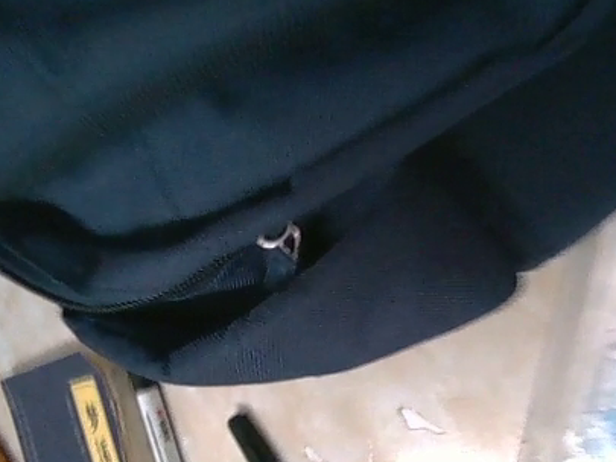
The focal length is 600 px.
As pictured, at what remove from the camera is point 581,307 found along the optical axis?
0.518ft

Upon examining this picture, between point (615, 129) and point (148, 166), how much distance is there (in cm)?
11.0

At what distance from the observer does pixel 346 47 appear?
0.121 m

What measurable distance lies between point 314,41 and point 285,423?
6.39 inches

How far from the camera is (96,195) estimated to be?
0.154 m

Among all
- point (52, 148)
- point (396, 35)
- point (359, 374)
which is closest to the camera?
point (396, 35)

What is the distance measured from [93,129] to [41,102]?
1.3 centimetres

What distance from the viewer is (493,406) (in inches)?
7.01

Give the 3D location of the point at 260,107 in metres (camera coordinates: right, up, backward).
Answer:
(-0.009, 0.025, -0.126)

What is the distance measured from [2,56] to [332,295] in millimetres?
93

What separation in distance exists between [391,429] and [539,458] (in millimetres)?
54

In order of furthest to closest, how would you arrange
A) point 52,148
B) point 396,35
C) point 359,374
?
1. point 359,374
2. point 52,148
3. point 396,35

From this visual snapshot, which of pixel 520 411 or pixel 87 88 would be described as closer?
pixel 87 88

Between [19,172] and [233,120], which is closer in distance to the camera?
[233,120]

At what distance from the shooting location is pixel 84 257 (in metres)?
0.163

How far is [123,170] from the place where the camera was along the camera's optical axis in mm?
146

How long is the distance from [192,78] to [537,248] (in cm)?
9.2

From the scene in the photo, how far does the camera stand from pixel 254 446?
24.3 centimetres

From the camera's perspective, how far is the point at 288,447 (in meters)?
0.237

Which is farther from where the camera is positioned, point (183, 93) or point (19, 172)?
point (19, 172)

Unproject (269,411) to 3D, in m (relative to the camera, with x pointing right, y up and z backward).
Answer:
(-0.015, -0.074, -0.242)

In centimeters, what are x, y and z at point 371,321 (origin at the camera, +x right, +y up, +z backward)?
(1.6, -2.3, -14.9)

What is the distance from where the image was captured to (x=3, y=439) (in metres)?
0.402
